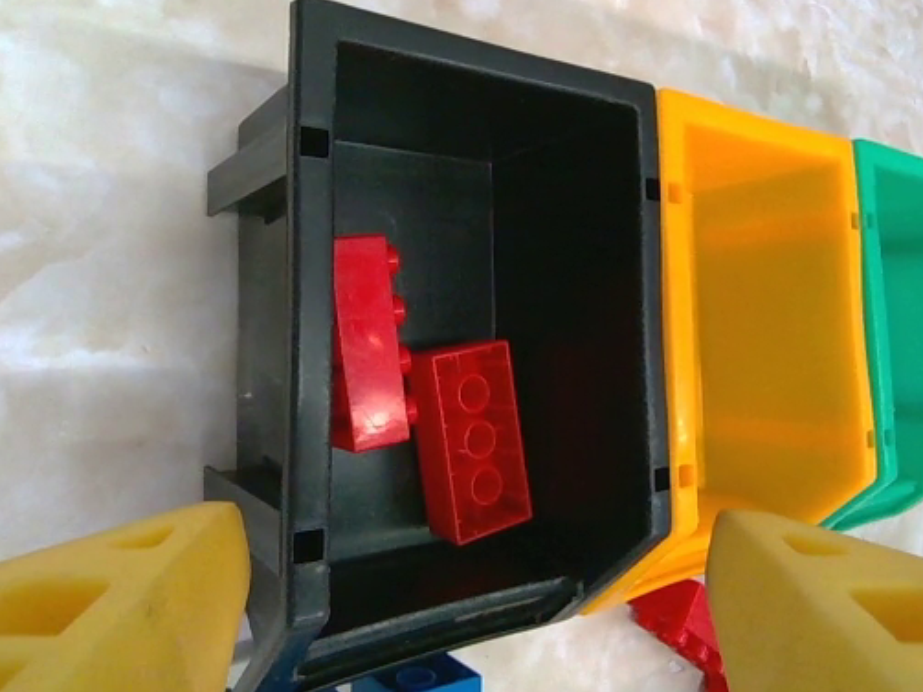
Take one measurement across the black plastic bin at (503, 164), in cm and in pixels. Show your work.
Real size ≈ 17.7 cm
Opposite edges: (420, 27), (443, 647)
Apparent size = sqrt((443 - 420)^2 + (647 - 27)^2) = 620 px
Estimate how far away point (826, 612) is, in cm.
6.5
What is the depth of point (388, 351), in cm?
22.0
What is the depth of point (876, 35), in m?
0.477
